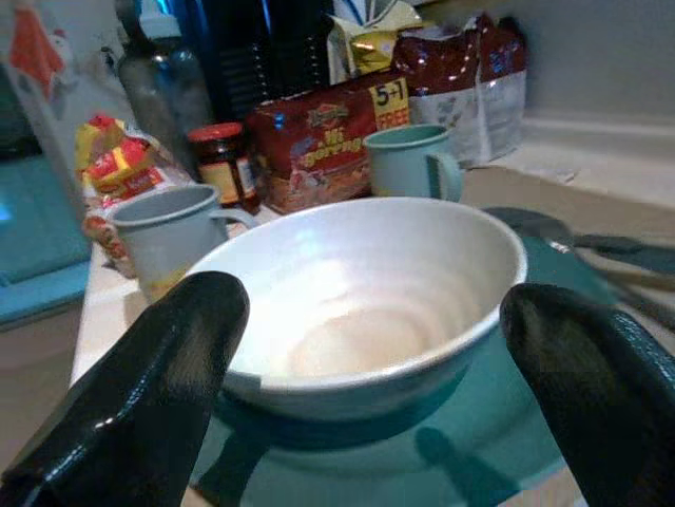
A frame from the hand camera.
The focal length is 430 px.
[request] is there a bowl here
[reply] Yes.
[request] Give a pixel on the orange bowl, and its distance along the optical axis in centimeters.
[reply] No orange bowl in view.
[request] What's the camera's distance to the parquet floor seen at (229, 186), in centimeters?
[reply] Not in the image.
